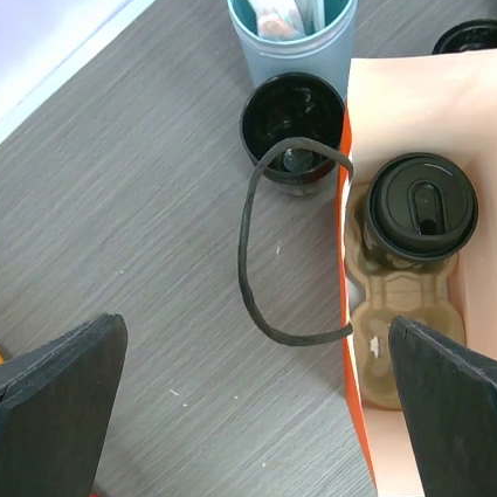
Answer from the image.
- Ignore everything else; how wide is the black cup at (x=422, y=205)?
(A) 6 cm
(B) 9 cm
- B
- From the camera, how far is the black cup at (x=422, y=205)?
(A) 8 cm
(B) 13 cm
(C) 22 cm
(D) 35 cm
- D
